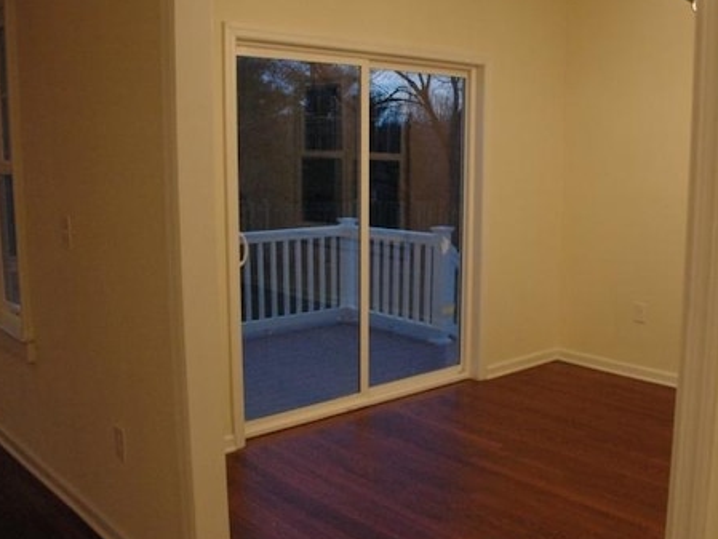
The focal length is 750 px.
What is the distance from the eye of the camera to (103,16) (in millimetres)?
2548

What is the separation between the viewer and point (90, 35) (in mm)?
2650

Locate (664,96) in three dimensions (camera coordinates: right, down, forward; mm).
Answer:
(1917, -1085, 4588)

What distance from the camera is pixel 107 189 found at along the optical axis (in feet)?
8.66

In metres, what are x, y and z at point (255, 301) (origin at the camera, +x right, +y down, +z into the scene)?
(-0.55, 0.17, 4.09)

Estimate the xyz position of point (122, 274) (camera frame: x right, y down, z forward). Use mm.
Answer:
(-796, 15, 2607)

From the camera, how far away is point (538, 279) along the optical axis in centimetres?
519

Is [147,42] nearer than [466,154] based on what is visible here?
Yes

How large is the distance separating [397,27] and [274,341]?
6.19 feet

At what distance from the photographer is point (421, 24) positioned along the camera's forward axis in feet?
14.1

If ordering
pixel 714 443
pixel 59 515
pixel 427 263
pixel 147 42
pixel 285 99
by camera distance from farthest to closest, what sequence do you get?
pixel 427 263, pixel 285 99, pixel 59 515, pixel 147 42, pixel 714 443

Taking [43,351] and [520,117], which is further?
[520,117]

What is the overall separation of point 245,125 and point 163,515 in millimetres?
2009

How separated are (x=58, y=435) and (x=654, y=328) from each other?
355cm

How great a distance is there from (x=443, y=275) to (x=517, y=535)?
221 centimetres

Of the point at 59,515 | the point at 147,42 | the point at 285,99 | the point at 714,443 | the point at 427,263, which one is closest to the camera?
the point at 714,443

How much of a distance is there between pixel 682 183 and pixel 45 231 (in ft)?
11.8

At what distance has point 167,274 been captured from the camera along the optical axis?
2.32m

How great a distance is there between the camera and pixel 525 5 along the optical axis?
4795mm

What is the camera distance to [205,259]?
2.28 m

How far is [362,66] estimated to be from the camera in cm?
415

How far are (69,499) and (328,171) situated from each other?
2043 millimetres

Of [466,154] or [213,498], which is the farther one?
[466,154]
